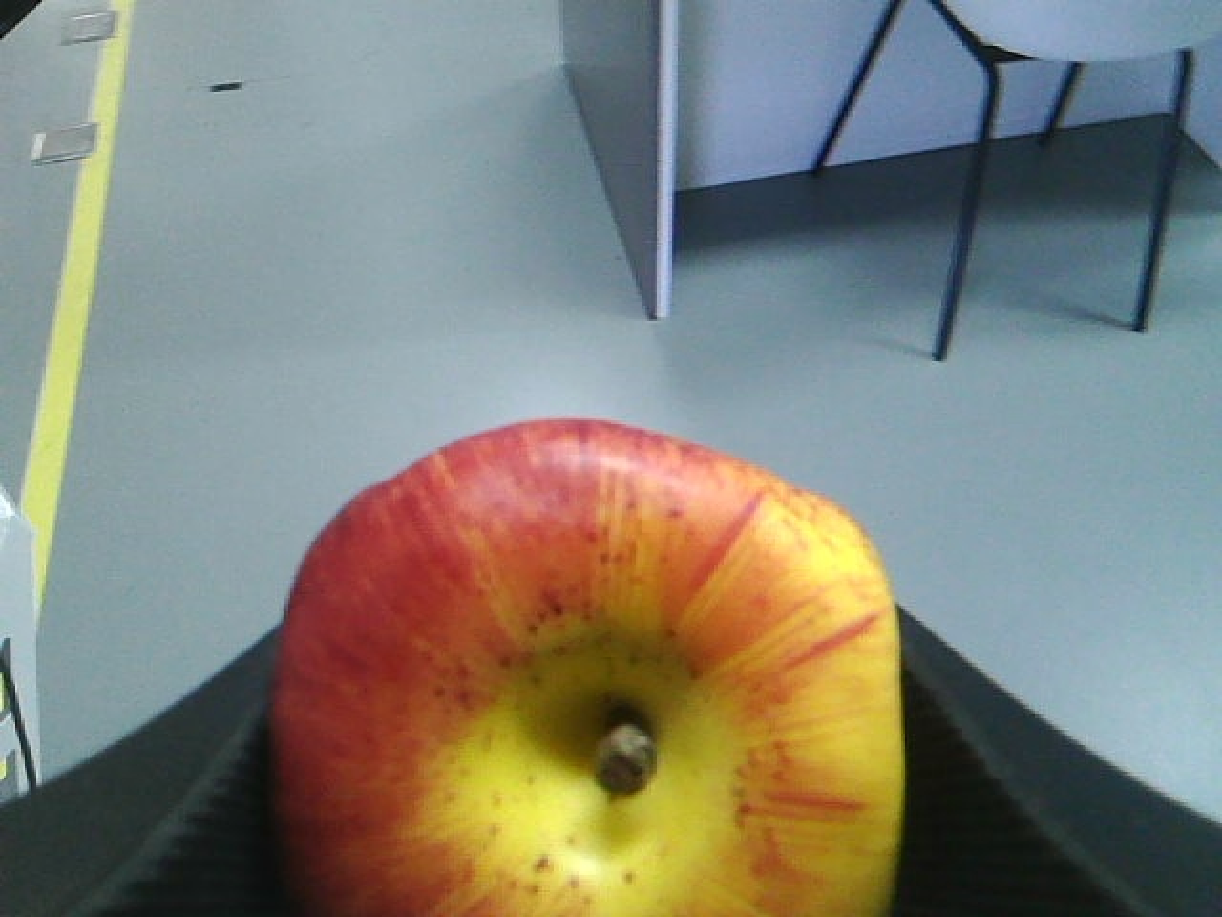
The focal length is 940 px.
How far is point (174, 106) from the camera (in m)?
2.066
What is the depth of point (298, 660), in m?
0.093
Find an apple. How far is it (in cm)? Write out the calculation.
Position in the image: (587, 667)
Edge pixels: (277, 668), (898, 668)
Apparent size = 898 - 277 = 621 px
Real size: about 6.1 cm
Depth = focal length * real size / apparent size = 940 * 6.1 / 621 = 9.2 cm
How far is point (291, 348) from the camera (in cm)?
163.8
